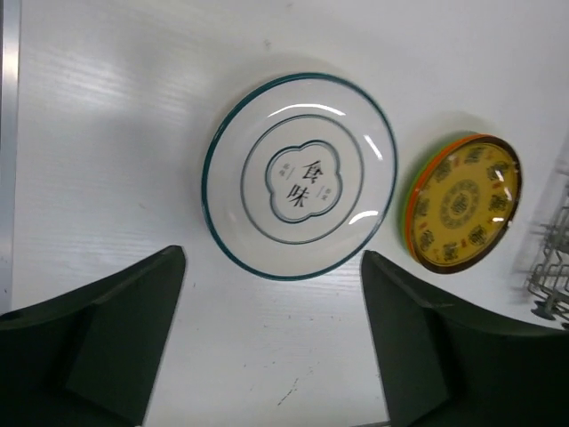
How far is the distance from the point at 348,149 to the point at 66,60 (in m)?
0.225

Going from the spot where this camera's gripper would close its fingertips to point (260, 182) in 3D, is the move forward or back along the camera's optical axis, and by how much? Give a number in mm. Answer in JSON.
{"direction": "forward", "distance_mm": 150}

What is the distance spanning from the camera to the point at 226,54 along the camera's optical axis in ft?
0.840

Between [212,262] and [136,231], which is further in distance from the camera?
[212,262]

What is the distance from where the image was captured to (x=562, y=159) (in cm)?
43.0

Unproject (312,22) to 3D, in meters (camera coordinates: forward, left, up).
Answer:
(0.270, -0.022, 0.151)

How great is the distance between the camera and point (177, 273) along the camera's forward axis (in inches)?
5.77

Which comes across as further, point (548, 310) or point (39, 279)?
point (548, 310)

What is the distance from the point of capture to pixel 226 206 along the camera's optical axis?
29.5 centimetres

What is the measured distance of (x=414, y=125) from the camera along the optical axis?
0.336 m

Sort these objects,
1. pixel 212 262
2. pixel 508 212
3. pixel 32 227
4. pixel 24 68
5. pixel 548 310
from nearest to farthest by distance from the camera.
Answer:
pixel 24 68 → pixel 32 227 → pixel 212 262 → pixel 508 212 → pixel 548 310

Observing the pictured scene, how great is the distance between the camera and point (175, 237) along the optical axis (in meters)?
0.290

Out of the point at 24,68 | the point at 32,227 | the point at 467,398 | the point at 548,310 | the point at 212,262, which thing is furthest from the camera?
the point at 548,310

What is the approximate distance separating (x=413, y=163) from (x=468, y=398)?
1.027 feet

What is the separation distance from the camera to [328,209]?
33.3 cm

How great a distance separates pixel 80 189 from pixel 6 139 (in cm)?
5.3

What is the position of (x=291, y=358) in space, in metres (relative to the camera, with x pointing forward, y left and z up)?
(0.382, -0.007, -0.155)

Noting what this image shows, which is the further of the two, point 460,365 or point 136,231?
point 136,231

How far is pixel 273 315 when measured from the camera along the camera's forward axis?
353mm

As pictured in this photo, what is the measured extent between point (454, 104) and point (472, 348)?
34.0cm

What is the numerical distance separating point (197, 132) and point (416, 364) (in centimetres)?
23.0

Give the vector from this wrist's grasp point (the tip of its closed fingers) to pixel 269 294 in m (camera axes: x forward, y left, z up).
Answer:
(0.193, 0.008, -0.059)

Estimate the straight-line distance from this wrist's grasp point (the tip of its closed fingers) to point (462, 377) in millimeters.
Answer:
94

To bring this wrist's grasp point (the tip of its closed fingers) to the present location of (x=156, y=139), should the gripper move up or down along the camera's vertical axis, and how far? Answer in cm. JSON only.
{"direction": "up", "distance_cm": 7.5}

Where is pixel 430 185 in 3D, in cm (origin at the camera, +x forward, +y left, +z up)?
(34.5, -14.5, 3.1)

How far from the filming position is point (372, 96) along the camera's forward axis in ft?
1.015

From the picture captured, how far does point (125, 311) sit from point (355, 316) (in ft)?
1.091
